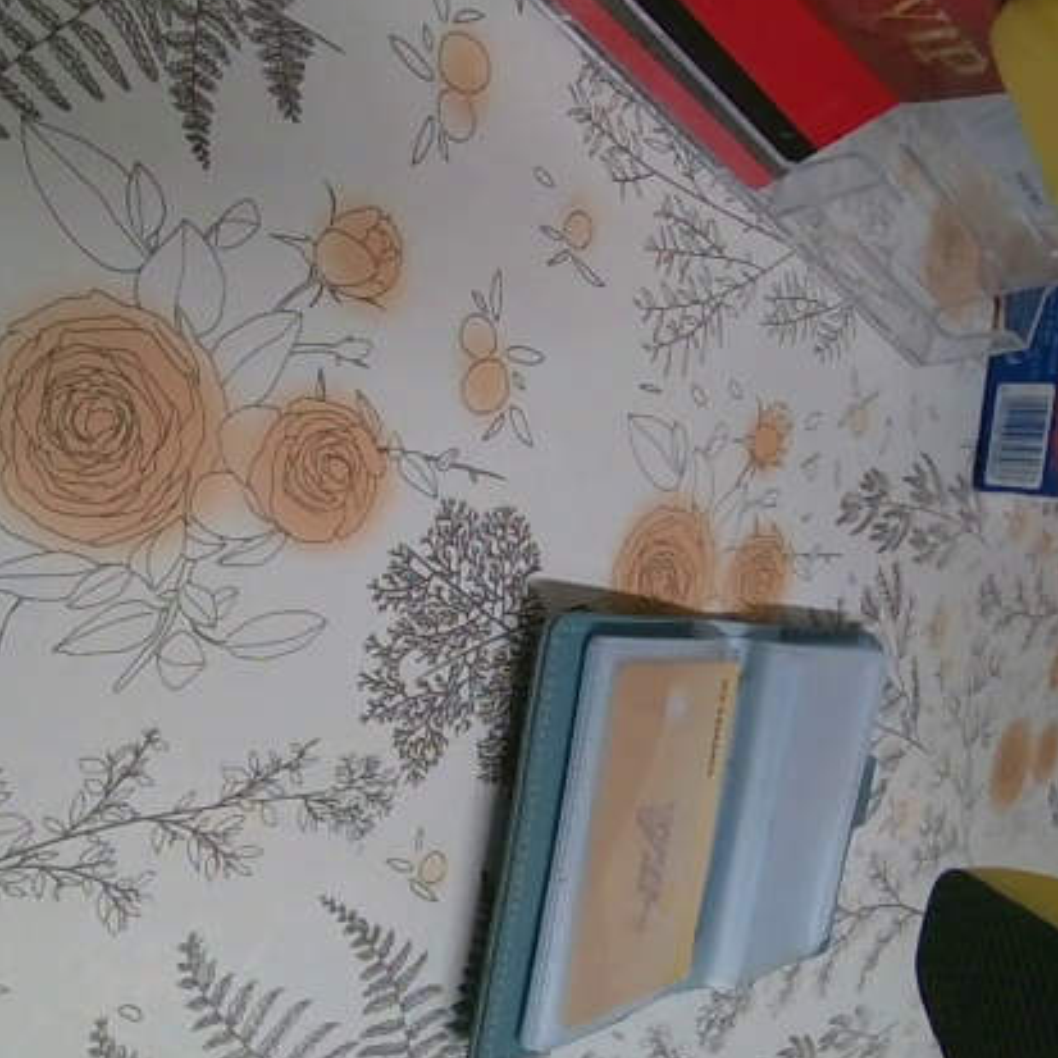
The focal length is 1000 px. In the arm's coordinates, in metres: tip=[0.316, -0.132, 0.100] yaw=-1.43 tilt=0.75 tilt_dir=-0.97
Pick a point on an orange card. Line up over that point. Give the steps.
Orange card: pixel (664, 836)
Where the gripper would land: (87, 716)
Gap right in the picture ≈ 0.136 m
Gap up in the picture ≈ -0.058 m
Picture right, in the arm's axes = (cos(yaw), sin(yaw)) = (cos(-1.43), sin(-1.43)) = (0.140, -0.990)
Picture up, in the arm's axes = (-sin(yaw), cos(yaw)) = (0.990, 0.140)
Move = gap right × picture right + gap up × picture up = 0.136 × (0.140, -0.990) + (-0.058) × (0.990, 0.140) = (-0.038, -0.143) m
Goal = tip + move = (0.316, -0.132) + (-0.038, -0.143) = (0.278, -0.275) m
Distance to move = √((-0.038)² + (-0.143)²) = 0.148 m
Lined up already (within 0.02 m)? 0.148 ≥ 0.02, so no
